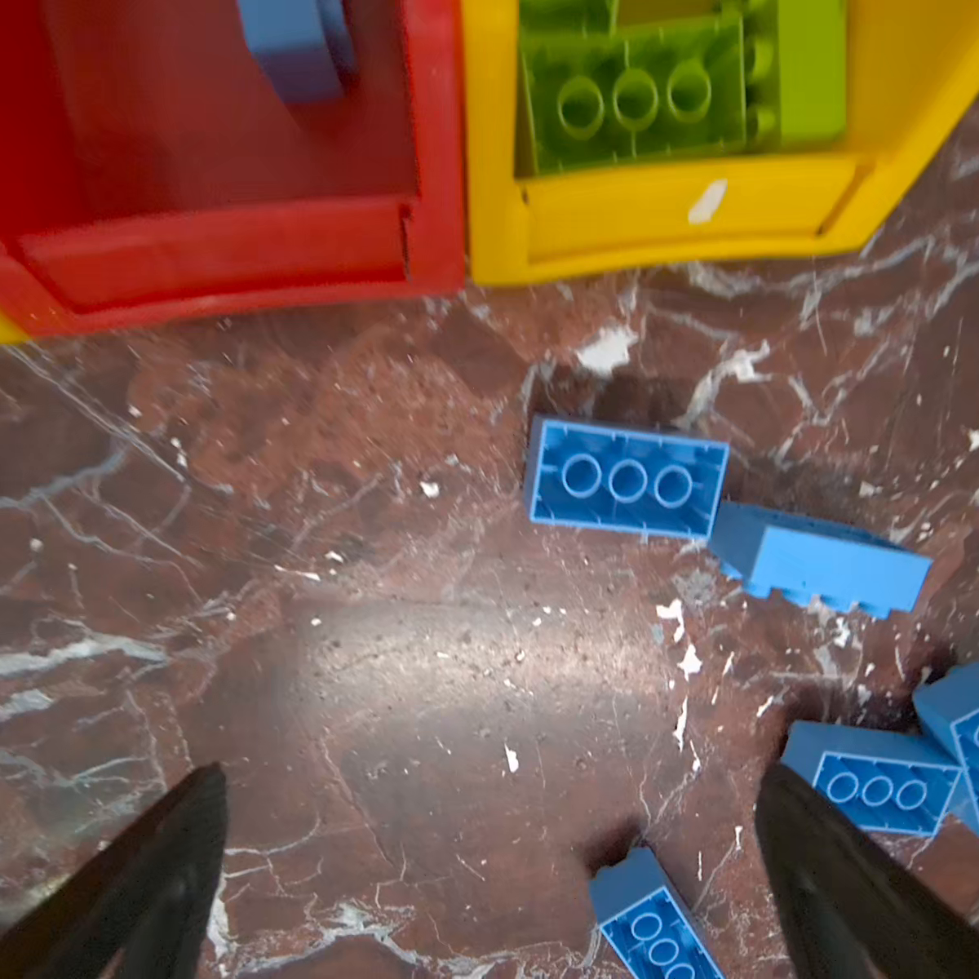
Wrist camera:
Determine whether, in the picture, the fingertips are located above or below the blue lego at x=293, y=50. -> In the picture, the fingertips are below the blue lego at x=293, y=50.
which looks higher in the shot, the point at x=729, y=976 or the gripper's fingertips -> In the shot, the gripper's fingertips appear higher than the point at x=729, y=976.
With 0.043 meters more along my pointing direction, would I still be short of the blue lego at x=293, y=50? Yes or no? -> Yes
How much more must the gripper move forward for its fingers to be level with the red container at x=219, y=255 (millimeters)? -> 88 millimeters in the pointing direction.
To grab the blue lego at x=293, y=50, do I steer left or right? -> Left, I think.
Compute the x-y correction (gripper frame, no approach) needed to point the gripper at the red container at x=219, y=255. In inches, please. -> It's 2.6 inches left and 2.9 inches up.
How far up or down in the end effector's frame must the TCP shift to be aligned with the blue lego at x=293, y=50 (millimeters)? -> Shift 117 millimeters up.
